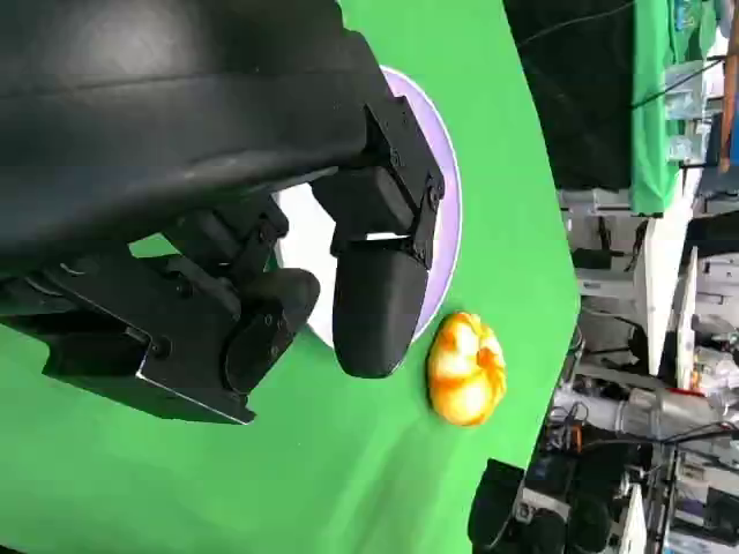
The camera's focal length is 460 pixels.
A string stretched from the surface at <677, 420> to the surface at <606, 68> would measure 203 cm.
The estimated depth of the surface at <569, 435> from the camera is 238 cm.
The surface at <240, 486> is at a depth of 26 cm.
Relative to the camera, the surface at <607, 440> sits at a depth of 226 cm.
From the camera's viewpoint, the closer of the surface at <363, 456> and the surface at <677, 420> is the surface at <363, 456>.
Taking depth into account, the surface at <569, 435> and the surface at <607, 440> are 19 cm apart.
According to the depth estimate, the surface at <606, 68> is 76 cm from the camera.
